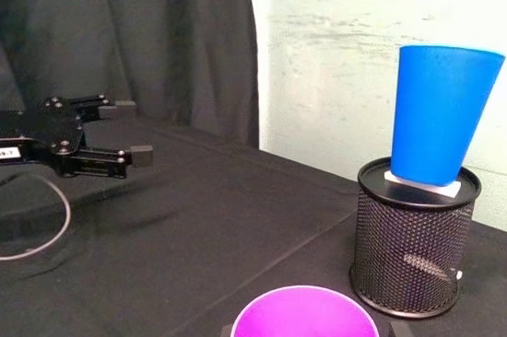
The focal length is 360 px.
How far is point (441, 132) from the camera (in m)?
0.22
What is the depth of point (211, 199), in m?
0.45
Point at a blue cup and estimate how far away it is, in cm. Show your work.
Location: (445, 83)
Edge pixels: (441, 185), (453, 47)
Span in pixels = √((453 − 441)² + (185 − 47)²) = 139 px
Physical span ≈ 8.3 cm
Depth = focal length × physical span ÷ span in pixels = 360 × 8.3 ÷ 139 = 21.5 cm
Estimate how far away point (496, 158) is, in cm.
63.1
